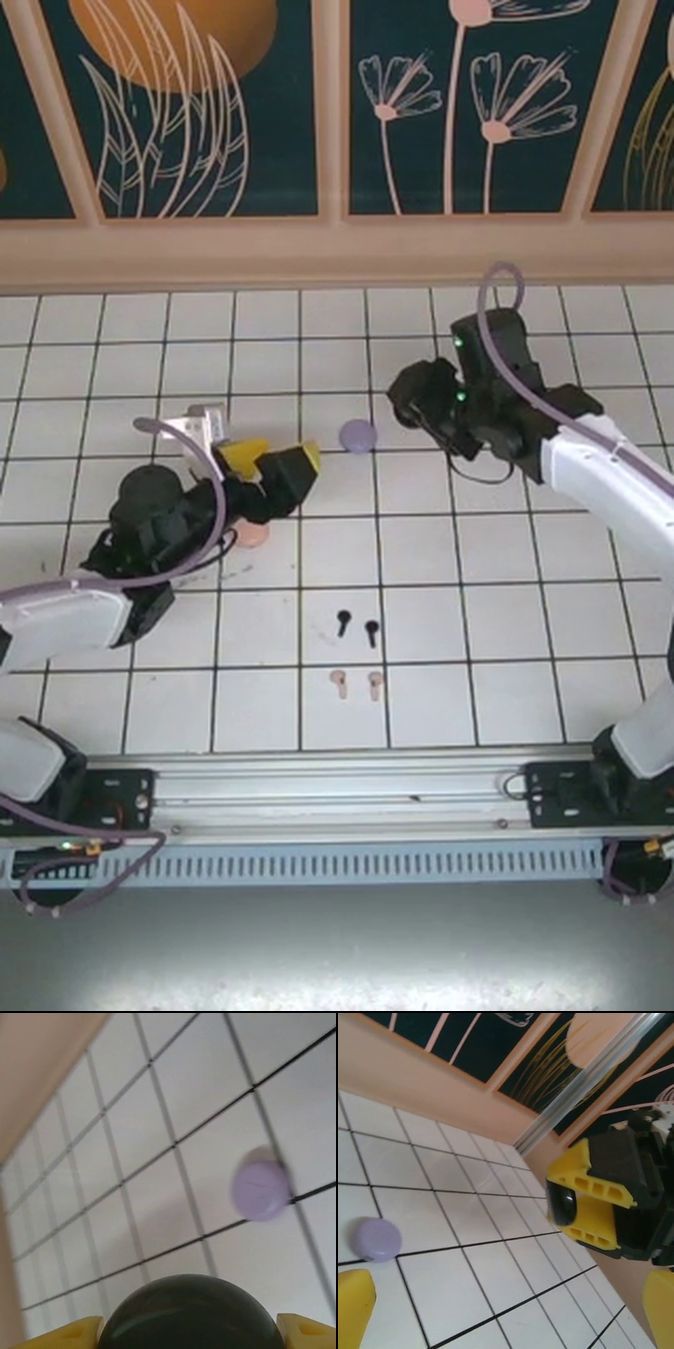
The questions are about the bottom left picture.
The width across the closed lilac case at (x=260, y=1191) works out to 48 mm.
Between the closed lilac case at (x=260, y=1191) and the round black charging case at (x=191, y=1343), the nearer to the camera turns out to be the round black charging case.
